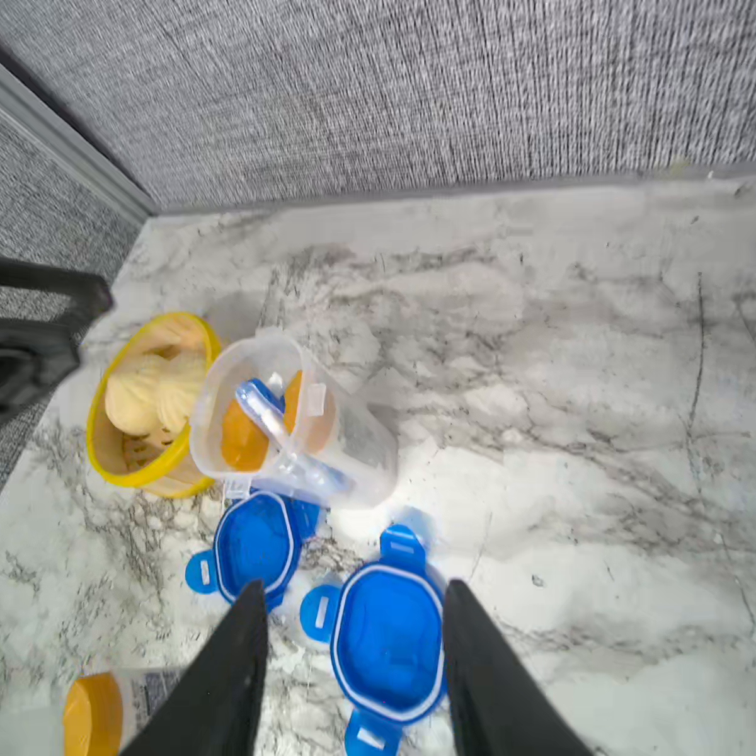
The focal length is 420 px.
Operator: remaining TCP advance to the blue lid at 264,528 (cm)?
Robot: 20.0 cm
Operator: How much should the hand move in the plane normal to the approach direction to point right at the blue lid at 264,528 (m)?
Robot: left 0.080 m / down 0.186 m
